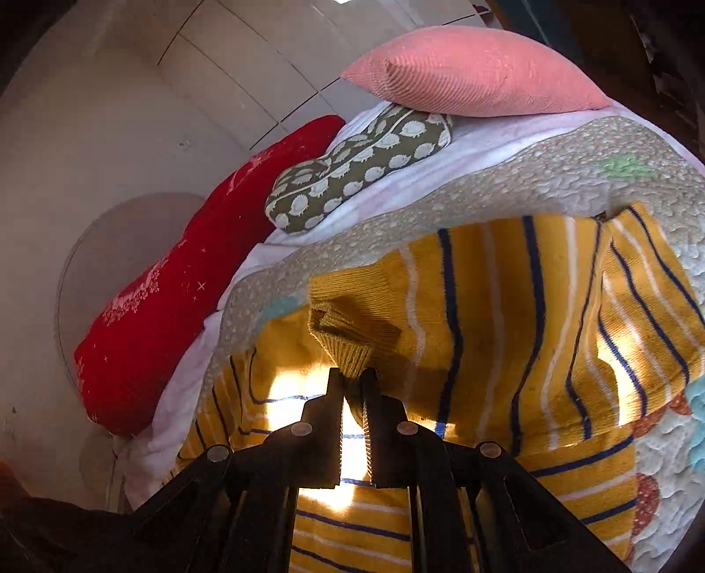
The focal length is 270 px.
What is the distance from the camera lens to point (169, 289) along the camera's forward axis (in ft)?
1.848

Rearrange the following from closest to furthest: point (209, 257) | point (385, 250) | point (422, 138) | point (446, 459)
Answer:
point (446, 459) → point (385, 250) → point (422, 138) → point (209, 257)

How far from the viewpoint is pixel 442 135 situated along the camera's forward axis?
1.317ft

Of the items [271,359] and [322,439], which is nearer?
[322,439]

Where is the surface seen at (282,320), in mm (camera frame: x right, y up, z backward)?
(-91, -23, -366)

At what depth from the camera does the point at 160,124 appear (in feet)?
4.308

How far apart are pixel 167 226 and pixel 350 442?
1742mm

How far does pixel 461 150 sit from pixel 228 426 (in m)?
0.564

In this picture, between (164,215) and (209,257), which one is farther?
(164,215)

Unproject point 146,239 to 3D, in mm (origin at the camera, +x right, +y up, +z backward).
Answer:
(-1200, 381, -1253)

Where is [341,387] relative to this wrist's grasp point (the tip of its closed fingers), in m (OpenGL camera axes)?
(-0.004, 0.002, 0.021)

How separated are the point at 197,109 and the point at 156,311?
82.55 inches

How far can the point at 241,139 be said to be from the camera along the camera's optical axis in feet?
6.203

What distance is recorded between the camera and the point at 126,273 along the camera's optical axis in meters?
1.130

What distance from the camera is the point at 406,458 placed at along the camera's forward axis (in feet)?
0.225

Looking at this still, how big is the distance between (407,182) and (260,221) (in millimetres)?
427

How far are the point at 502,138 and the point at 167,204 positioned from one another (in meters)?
1.814

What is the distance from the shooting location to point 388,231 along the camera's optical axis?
0.361 meters

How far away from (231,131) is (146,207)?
3.543 ft

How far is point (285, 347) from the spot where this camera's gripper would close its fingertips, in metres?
0.223

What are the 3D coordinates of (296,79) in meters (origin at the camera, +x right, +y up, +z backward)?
(-0.370, 1.599, -1.422)

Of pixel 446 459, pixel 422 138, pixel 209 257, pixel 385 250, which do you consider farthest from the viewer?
pixel 209 257

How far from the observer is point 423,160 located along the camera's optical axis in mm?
436

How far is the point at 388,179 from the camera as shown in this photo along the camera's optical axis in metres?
0.459

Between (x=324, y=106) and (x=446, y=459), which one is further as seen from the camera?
(x=324, y=106)

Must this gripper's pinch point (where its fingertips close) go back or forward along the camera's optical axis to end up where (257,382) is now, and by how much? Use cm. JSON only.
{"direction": "forward", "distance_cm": 20.5}

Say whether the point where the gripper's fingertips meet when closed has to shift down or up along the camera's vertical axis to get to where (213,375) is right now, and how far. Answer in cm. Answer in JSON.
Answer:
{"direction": "down", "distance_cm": 9.7}
